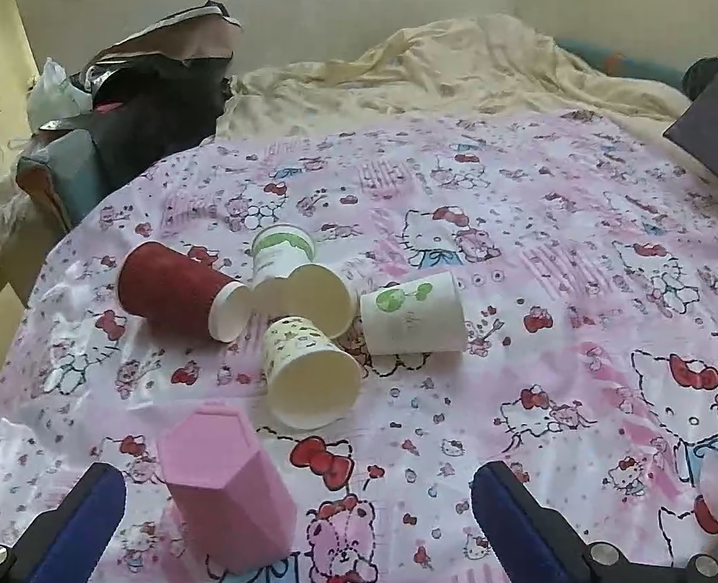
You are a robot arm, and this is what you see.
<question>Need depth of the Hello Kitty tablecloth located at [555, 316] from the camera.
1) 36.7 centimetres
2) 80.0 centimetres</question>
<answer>1</answer>
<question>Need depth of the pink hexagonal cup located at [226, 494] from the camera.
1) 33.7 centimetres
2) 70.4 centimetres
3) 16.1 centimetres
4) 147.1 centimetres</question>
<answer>3</answer>
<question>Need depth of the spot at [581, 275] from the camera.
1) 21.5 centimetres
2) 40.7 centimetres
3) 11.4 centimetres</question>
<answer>2</answer>
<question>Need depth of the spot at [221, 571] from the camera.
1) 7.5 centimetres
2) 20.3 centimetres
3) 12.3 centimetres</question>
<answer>2</answer>
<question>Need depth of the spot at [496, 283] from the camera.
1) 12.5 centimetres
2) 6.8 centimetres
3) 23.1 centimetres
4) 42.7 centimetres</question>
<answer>4</answer>
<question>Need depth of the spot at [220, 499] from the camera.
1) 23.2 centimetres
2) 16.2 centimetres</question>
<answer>2</answer>
